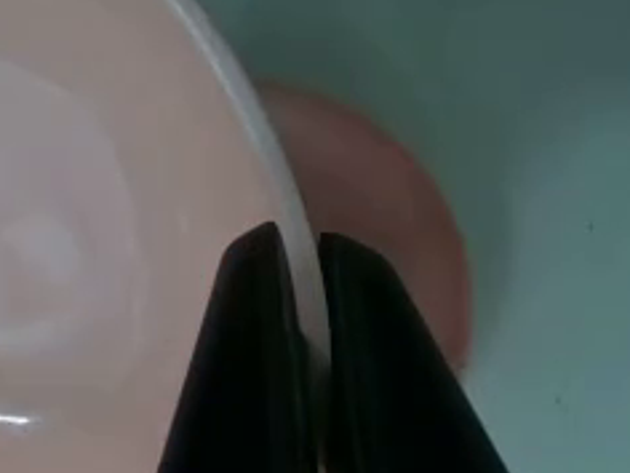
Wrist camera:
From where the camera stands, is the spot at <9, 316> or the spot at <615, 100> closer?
the spot at <9, 316>
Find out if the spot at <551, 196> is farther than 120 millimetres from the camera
yes
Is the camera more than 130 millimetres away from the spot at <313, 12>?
yes
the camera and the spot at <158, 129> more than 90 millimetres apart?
yes
